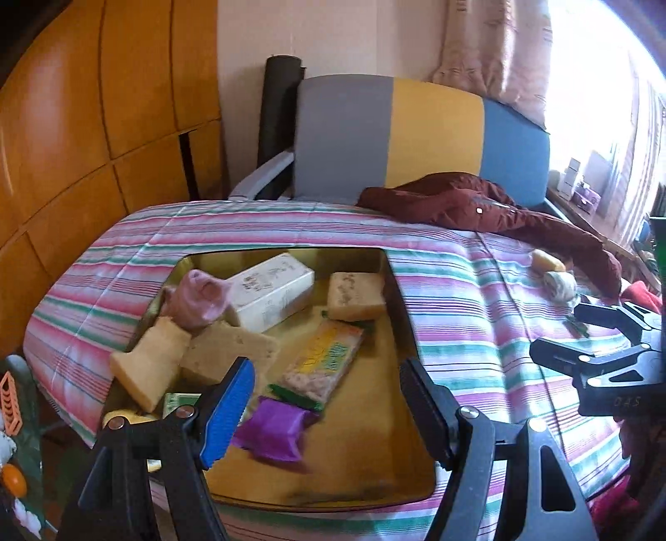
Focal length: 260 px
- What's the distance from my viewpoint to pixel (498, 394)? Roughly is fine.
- 0.21 m.
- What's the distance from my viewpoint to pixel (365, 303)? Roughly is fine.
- 0.25 m.
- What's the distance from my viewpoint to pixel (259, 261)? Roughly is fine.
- 0.32 m.
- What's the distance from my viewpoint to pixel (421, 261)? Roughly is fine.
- 0.37 m.
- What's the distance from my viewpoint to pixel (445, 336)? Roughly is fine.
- 0.27 m.
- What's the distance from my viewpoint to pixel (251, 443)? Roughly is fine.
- 0.16 m.
